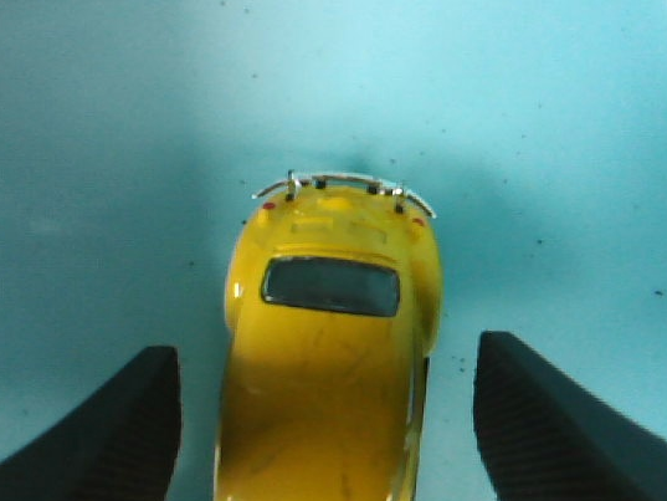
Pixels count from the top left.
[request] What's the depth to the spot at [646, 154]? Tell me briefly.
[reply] About 14.8 cm from the camera.
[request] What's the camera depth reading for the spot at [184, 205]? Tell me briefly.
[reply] Somewhere near 15.5 cm.
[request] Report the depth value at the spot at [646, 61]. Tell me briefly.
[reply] It's 14.7 cm away.
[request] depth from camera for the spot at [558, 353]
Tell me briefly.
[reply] The depth is 15.1 cm.
